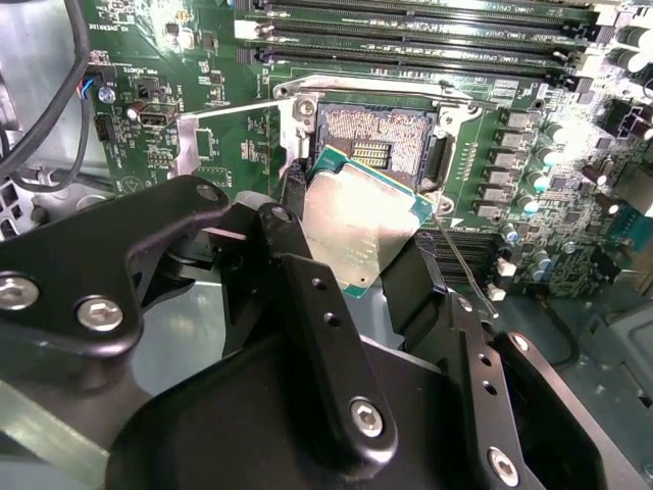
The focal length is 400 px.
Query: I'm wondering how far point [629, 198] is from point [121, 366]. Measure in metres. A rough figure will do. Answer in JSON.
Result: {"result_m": 0.25}
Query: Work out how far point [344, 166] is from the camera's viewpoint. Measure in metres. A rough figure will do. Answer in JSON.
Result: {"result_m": 0.14}
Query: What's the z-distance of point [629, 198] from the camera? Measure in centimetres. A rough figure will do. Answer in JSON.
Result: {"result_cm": 21}
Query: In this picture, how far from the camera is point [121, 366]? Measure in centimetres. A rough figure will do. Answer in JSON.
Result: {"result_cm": 6}
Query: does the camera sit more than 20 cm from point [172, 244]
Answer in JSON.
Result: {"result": false}
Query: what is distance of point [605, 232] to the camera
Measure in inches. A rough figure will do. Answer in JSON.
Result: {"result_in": 9}
